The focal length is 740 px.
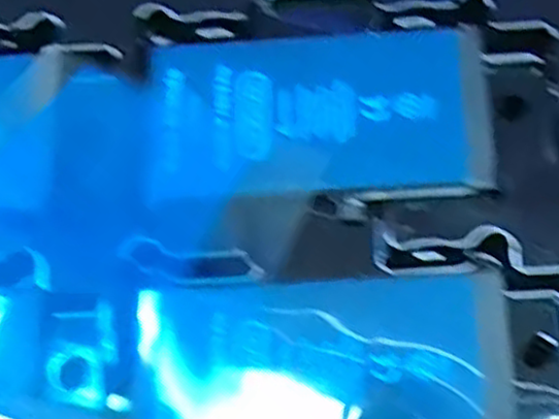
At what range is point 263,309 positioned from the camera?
0.172 metres

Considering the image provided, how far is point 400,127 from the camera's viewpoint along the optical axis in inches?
7.19

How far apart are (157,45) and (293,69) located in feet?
0.118

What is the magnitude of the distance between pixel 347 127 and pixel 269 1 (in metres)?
0.045

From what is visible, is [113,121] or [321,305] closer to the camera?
[321,305]

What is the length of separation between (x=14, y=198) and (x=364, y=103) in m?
0.089

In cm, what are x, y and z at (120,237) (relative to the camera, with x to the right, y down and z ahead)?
(-3.8, 0.7, 18.5)

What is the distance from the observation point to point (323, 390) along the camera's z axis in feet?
0.540

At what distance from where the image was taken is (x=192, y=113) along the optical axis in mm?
191

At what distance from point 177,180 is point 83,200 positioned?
2.4 centimetres

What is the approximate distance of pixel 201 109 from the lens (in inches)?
7.54

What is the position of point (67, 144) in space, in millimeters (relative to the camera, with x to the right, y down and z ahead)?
(-52, -16, 192)

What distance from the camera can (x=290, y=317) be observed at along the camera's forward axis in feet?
0.560

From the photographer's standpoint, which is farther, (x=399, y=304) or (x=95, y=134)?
(x=95, y=134)

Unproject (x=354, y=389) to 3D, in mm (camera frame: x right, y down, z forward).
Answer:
(17, 41, 164)

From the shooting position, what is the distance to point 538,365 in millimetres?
164

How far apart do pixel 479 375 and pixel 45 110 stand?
0.125m

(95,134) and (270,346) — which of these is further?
(95,134)

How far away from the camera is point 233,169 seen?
7.29 inches

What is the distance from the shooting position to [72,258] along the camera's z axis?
18.3cm
